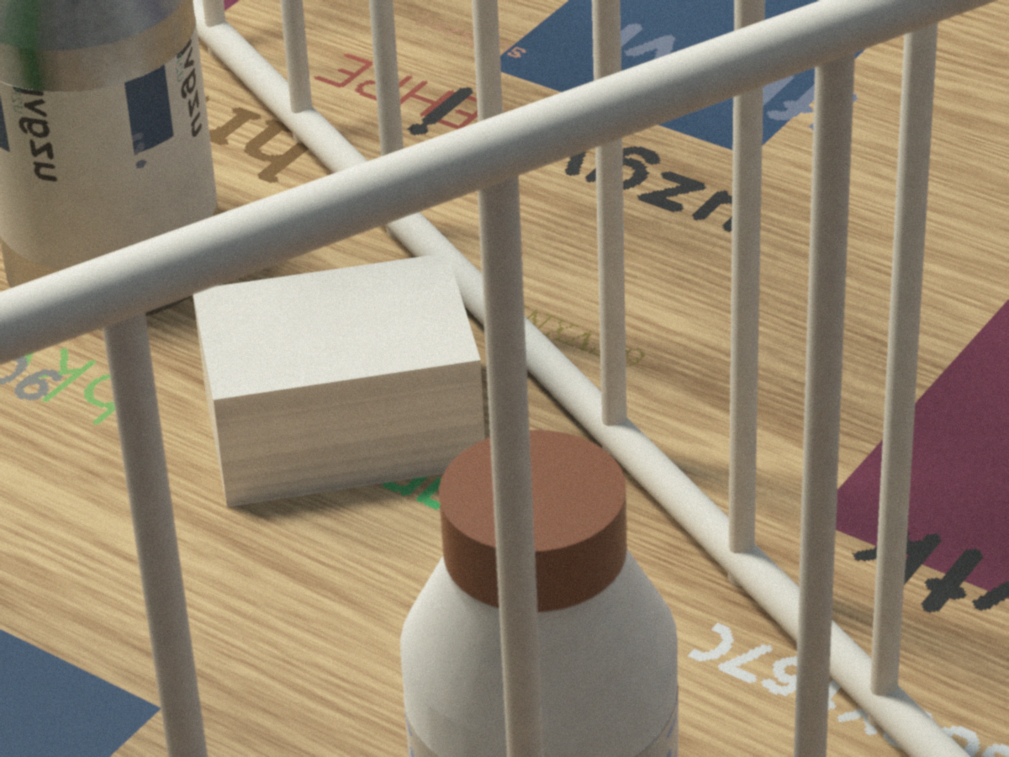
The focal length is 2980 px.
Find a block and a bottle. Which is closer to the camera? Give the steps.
Block: at (339, 378), depth ≈ 62.7 cm
Bottle: at (579, 618), depth ≈ 47.6 cm
Compare the depths: 47.6 < 62.7
Closer: bottle
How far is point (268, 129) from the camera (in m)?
0.757
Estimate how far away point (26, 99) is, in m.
0.659
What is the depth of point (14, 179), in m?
0.677
